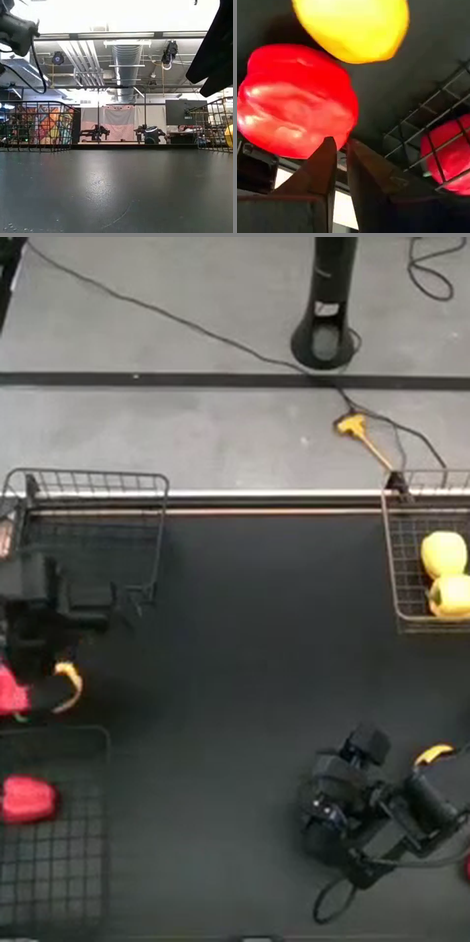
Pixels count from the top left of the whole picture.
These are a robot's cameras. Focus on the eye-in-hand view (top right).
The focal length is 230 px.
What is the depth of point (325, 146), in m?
0.09
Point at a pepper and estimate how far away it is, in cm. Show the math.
Pixel: (294, 109)
Opposite edges: (240, 83), (356, 123)
Size in the image = √((356 − 240)² + (123 − 83)²) = 123 px
True size ≈ 8.4 cm
Distance = focal length × true size ÷ size in the image = 230 × 8.4 ÷ 123 = 15.7 cm
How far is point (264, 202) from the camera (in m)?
0.03
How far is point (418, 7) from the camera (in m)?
0.17
